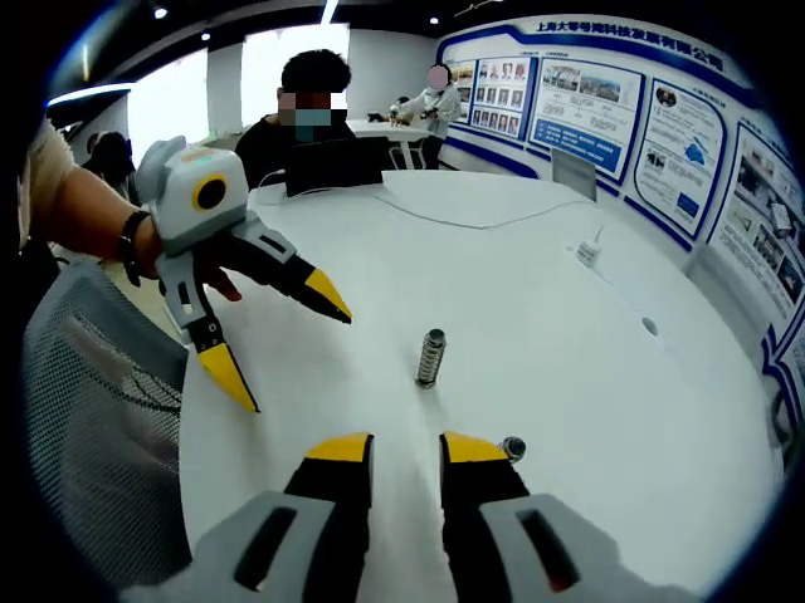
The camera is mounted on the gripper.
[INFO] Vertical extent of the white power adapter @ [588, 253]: 4.0 cm
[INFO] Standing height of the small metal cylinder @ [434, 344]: 5.8 cm
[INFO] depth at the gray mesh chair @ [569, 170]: 115.8 cm
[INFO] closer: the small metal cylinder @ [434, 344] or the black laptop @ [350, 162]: the small metal cylinder
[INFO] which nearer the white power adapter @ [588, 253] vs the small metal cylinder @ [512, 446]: the small metal cylinder
